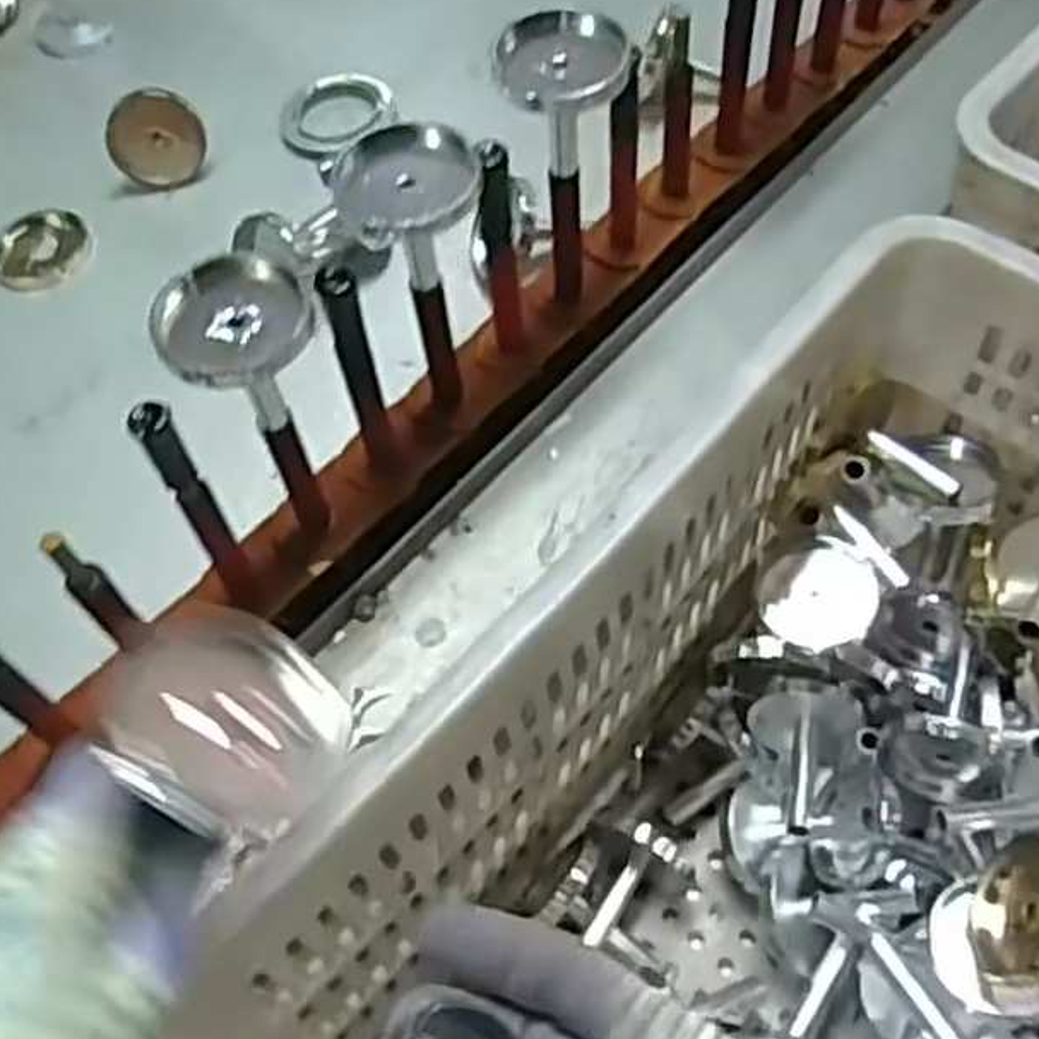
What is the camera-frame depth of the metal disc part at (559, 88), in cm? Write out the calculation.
Opposite edges: (561, 8), (561, 179)
True size across the view ≈ 8.5 cm
Size in the image = 179 - 8 = 171 px
Focal length ≈ 1170 px
Depth = focal length · true size / size in the image = 1170 · 8.5 / 171 = 58.2 cm
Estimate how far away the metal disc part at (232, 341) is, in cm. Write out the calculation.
Opposite edges: (163, 286), (293, 361)
True size across the view ≈ 6.6 cm
Size in the image = √((293 - 163)² + (361 - 286)²) = 150 px
Depth = focal length · true size / size in the image = 1170 · 6.6 / 150 = 51.5 cm
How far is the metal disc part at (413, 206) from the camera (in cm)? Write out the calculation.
Opposite edges: (415, 121), (415, 290)
True size across the view ≈ 7.9 cm
Size in the image = 290 - 121 = 169 px
Depth = focal length · true size / size in the image = 1170 · 7.9 / 169 = 54.7 cm
